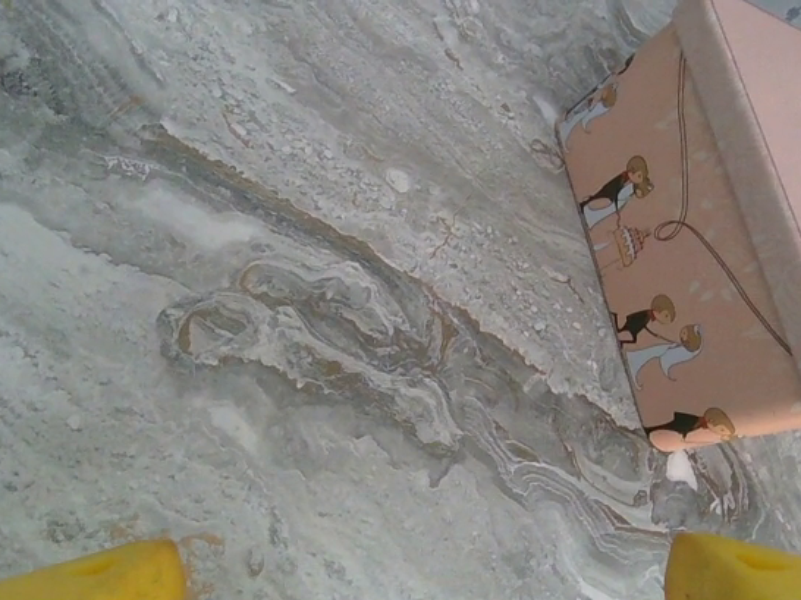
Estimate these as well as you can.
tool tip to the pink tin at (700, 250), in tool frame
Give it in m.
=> 0.111 m right; 0.011 m up; 0.155 m forward
